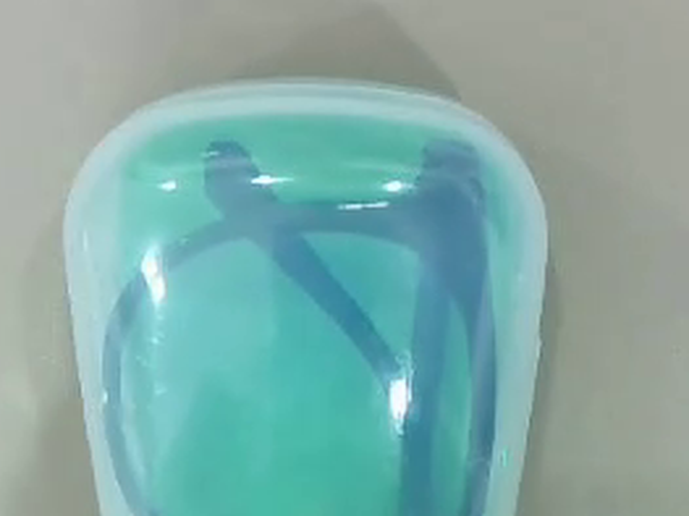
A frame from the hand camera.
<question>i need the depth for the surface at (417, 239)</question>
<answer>Approximately 4.4in.</answer>
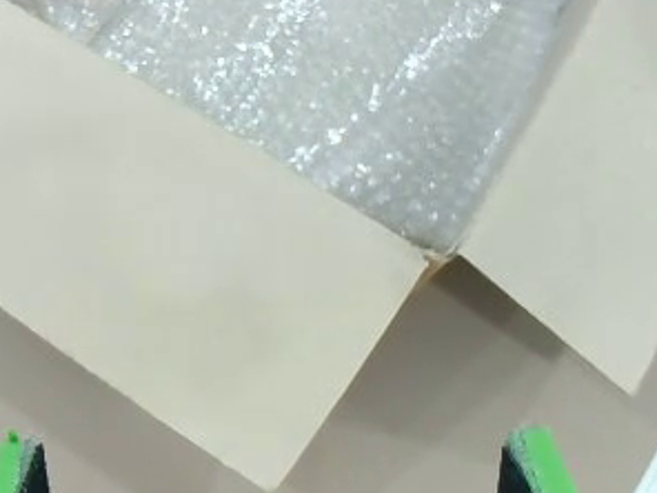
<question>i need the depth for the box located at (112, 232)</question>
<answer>Approximately 13.7in.</answer>
